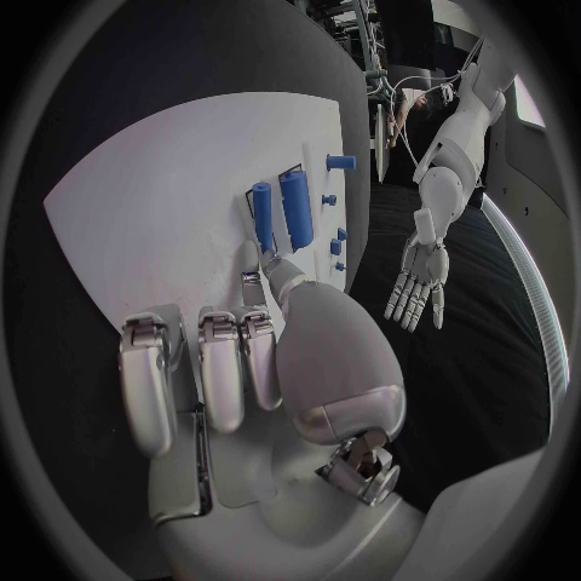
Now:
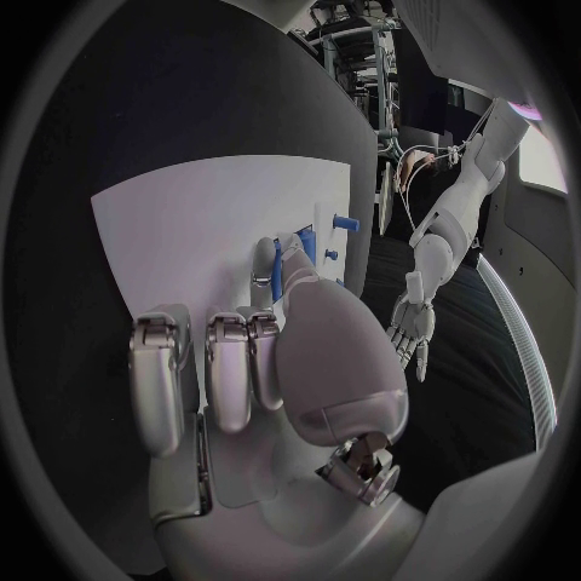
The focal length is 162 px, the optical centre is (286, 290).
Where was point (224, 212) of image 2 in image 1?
[190, 166]
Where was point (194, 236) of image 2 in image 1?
[157, 202]
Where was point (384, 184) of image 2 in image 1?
[378, 128]
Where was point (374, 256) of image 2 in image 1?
[375, 204]
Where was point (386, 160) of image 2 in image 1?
[377, 102]
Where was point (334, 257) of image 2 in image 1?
[333, 202]
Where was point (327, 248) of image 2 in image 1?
[323, 194]
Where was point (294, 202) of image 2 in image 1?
[277, 143]
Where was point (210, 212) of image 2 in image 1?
[172, 169]
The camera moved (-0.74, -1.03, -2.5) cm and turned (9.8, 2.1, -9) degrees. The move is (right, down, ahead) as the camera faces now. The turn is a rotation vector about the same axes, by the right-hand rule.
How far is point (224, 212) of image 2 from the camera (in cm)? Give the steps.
In image 1: (190, 166)
Lens distortion: too large to triangulate
Depth ~ 11.7 cm
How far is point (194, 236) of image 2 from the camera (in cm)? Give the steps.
In image 1: (157, 202)
Lens distortion: too large to triangulate
Depth ~ 10.3 cm
